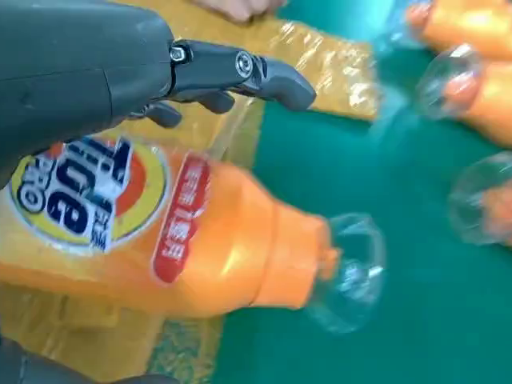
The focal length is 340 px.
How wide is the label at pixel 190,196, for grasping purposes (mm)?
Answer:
14 mm.
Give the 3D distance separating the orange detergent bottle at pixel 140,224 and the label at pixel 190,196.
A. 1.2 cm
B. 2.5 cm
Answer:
B.
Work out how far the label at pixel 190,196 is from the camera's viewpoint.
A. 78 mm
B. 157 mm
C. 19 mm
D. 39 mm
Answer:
B.
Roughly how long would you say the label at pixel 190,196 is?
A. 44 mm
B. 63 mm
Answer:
B.
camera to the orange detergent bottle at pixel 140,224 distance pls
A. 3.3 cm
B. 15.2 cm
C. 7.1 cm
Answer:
B.
